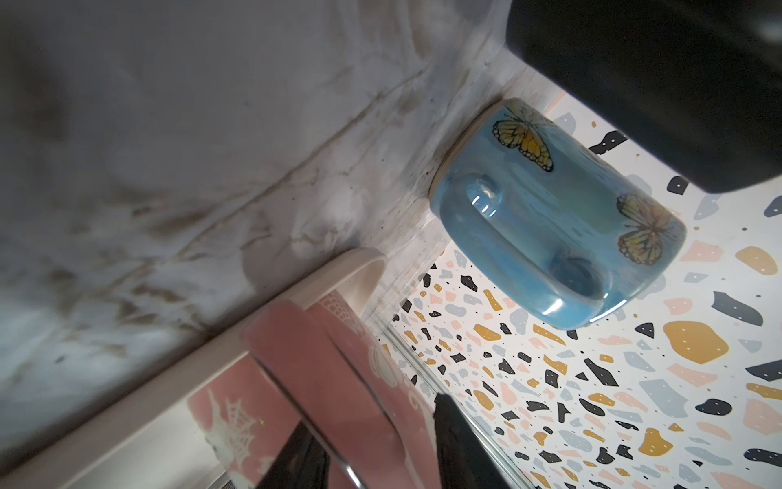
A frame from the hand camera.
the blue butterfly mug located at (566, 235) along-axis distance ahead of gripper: 6.3cm.
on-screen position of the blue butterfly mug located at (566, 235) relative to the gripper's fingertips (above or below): Above.
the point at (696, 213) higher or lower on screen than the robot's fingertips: Higher.
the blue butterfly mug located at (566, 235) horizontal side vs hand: Right.
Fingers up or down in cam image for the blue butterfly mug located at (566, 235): Up.
